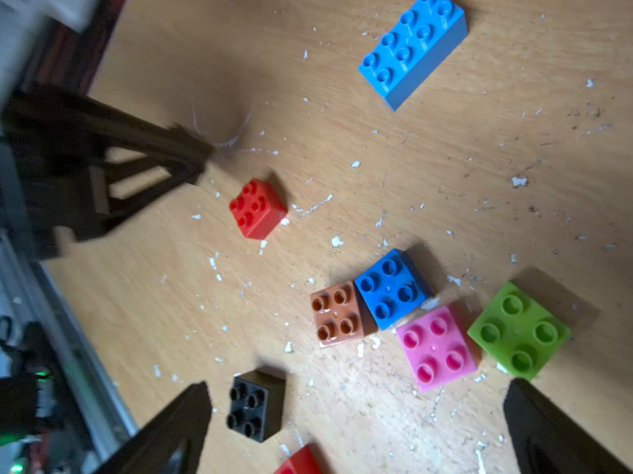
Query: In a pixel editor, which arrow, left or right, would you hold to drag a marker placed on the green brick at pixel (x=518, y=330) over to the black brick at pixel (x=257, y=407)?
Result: left
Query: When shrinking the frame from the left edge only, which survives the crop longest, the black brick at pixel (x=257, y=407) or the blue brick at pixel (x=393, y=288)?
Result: the blue brick
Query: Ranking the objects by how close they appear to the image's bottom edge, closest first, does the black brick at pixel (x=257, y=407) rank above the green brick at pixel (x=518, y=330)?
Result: yes
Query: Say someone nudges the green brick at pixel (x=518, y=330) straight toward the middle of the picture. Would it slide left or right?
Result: left
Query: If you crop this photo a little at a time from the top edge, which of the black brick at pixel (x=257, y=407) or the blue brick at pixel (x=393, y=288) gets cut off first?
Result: the blue brick
